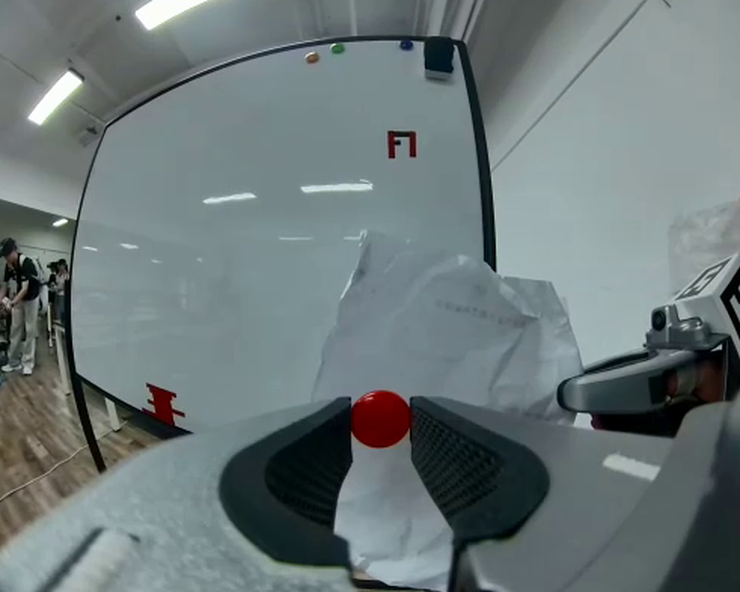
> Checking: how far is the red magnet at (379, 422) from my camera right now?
10.1 cm
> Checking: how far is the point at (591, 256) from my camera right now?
72.9 cm
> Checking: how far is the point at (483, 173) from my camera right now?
32.8 cm
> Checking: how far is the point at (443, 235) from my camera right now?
33.5 cm
